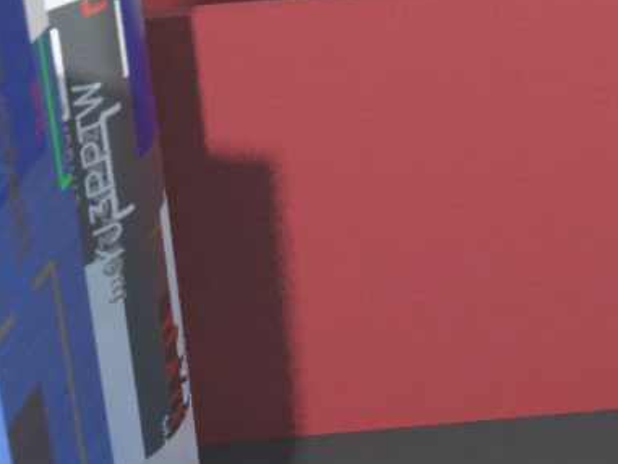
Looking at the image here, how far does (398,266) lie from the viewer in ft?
1.597

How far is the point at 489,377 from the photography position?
50.3 cm

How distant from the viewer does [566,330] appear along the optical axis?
49.7cm

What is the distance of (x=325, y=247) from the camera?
48.4 cm

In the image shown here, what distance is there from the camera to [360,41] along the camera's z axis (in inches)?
18.07

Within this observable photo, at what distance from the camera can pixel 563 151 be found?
18.66 inches

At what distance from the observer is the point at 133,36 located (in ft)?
1.318
